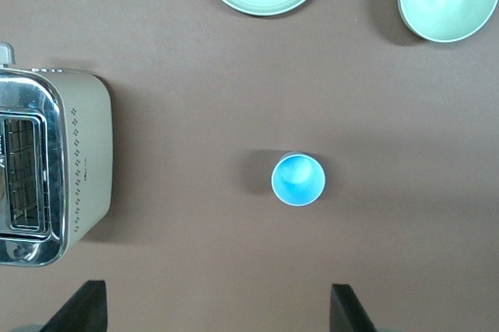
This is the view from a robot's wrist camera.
Where is the toaster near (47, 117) relative to my fingertips, in my own frame (centimeters)? Reply in plain English. -> Head 22.2 centimeters left, 8.9 centimeters up and 29.3 centimeters forward.
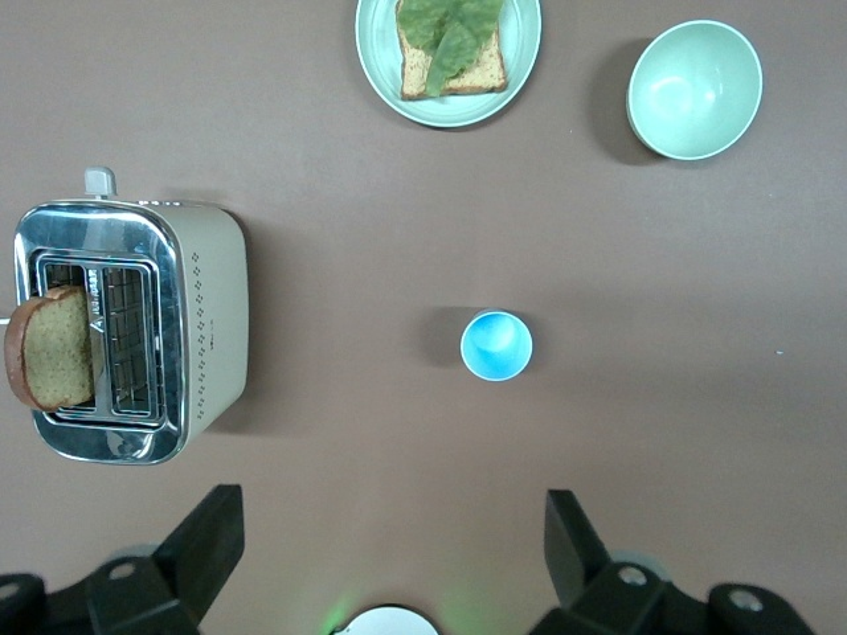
Where is the toaster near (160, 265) relative to my fingertips, in my own frame (centimeters)? Reply in plain English. -> Head 22.8 centimeters left, 8.8 centimeters up and 29.9 centimeters forward.
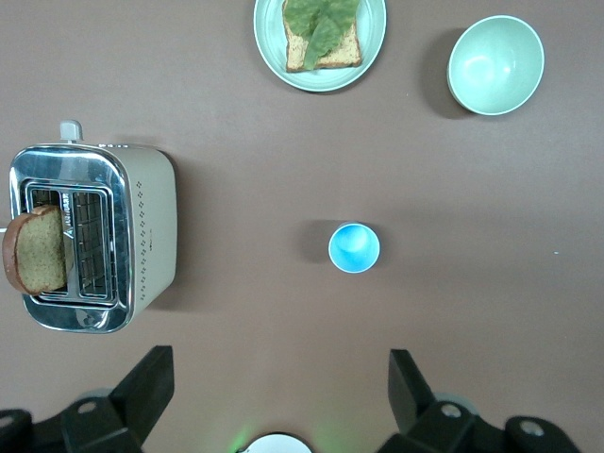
Where is the toaster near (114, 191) relative to my fingertips, in my own frame (centimeters)? Reply in plain English. -> Head 22.8 centimeters left, 8.6 centimeters up and 29.8 centimeters forward.
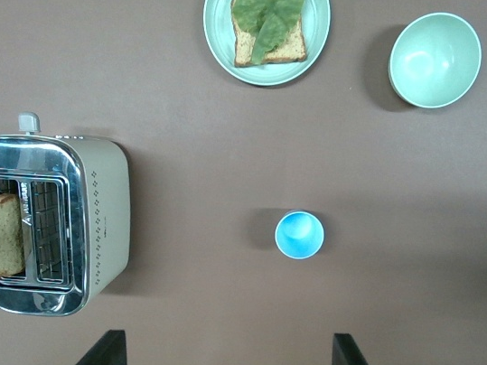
Where is the toaster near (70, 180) relative to my fingertips, in my own frame (centimeters)? Reply in plain English. -> Head 22.8 centimeters left, 8.8 centimeters up and 29.9 centimeters forward.
